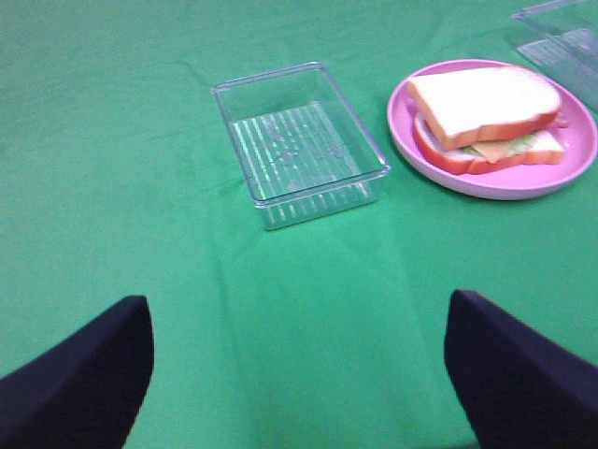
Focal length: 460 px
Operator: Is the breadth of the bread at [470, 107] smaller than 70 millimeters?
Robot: No
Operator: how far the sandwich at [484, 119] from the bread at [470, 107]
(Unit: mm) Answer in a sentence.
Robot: From the sandwich at [484, 119] to the bread at [470, 107] it is 22 millimeters.
